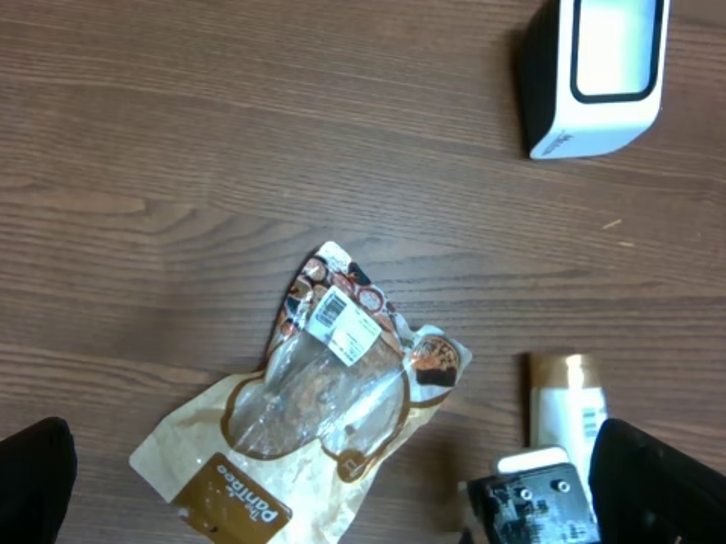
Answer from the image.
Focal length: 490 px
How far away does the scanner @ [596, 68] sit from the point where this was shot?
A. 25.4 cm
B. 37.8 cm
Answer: B
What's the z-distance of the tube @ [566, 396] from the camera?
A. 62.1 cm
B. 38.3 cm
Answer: B
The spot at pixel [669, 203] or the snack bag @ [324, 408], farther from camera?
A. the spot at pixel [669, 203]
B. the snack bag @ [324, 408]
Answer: A
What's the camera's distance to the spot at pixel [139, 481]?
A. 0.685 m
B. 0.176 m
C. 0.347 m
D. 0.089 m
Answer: C
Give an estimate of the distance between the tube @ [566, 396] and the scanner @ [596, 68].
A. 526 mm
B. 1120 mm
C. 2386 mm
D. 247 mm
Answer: D
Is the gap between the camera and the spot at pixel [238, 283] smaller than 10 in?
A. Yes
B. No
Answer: B
